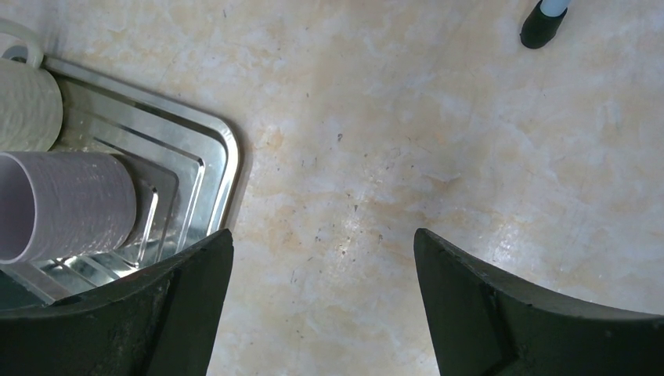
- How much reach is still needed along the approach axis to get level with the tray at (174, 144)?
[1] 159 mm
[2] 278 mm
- 1
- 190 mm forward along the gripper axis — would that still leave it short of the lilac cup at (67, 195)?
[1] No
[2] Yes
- 1
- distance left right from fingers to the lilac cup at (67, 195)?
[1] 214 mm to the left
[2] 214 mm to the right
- 1
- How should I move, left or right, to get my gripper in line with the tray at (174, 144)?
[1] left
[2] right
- 1
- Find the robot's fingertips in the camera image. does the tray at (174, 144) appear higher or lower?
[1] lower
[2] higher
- 2
